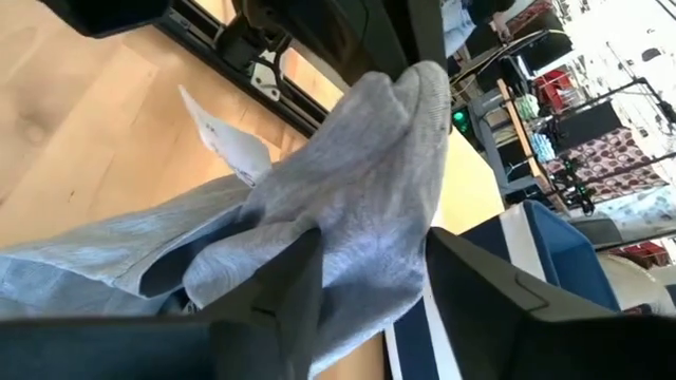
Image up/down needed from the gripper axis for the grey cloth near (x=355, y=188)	up
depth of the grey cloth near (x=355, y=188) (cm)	11
